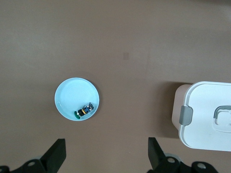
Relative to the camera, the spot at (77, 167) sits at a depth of 0.64 m.
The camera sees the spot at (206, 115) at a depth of 0.45 m.
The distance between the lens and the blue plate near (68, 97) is 0.59 m.
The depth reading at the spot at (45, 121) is 0.61 m.
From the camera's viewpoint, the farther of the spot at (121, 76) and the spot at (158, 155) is the spot at (121, 76).
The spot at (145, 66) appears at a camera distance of 0.59 m.
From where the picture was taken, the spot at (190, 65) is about 0.59 m away.
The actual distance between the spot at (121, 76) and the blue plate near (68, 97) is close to 0.24 m.
